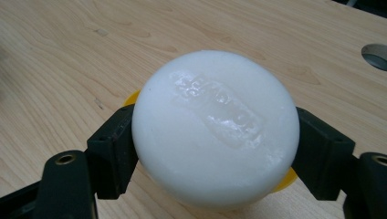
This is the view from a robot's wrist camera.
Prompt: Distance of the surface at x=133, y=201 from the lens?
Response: I'd say 16.3 centimeters.

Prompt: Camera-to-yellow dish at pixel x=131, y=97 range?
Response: Maybe 14.8 centimeters.

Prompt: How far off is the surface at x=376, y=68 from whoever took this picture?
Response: That's 23.3 centimeters.

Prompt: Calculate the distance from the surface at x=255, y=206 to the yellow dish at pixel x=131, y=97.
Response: I'd say 13.1 centimeters.

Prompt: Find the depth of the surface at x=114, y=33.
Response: Somewhere near 27.9 centimeters.

